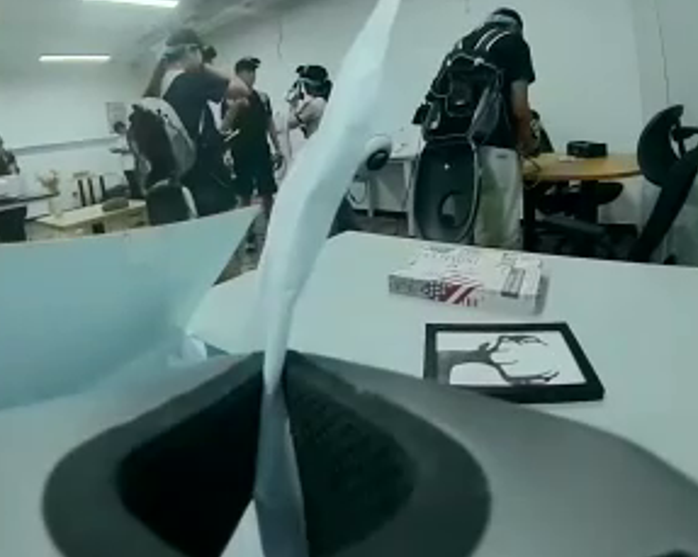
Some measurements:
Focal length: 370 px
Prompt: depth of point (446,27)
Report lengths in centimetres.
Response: 280.0 centimetres.

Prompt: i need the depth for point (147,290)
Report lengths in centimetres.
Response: 26.7 centimetres.

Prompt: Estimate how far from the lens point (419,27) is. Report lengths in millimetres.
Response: 2935 millimetres.

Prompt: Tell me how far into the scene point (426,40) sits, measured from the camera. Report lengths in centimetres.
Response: 294.6 centimetres.

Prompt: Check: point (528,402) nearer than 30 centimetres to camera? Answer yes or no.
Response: No.

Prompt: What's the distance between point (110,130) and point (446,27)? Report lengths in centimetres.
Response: 562.3 centimetres.

